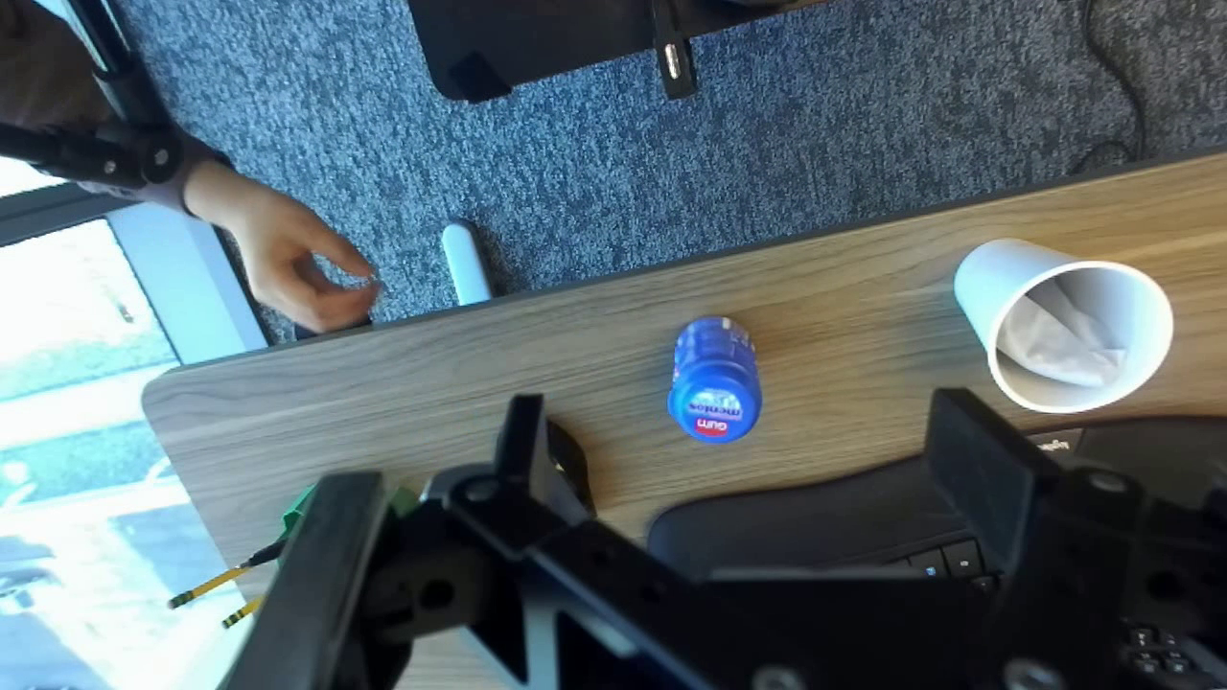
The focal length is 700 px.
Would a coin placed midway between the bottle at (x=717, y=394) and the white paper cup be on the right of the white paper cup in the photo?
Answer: no
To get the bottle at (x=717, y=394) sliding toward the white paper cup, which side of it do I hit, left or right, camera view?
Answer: left
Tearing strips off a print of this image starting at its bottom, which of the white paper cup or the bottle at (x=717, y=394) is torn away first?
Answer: the bottle
